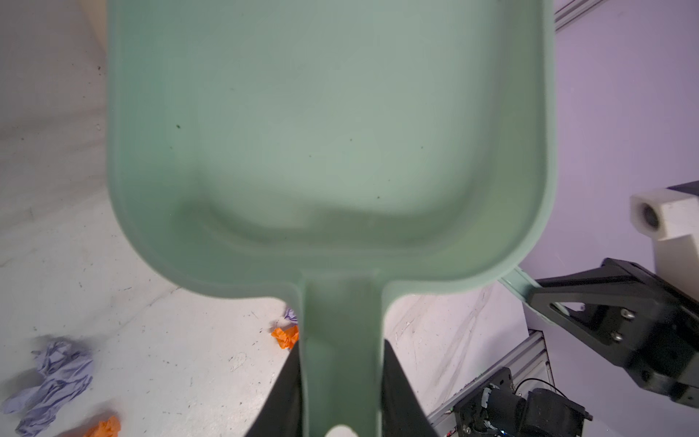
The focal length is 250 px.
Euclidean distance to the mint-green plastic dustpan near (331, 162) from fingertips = 7 cm
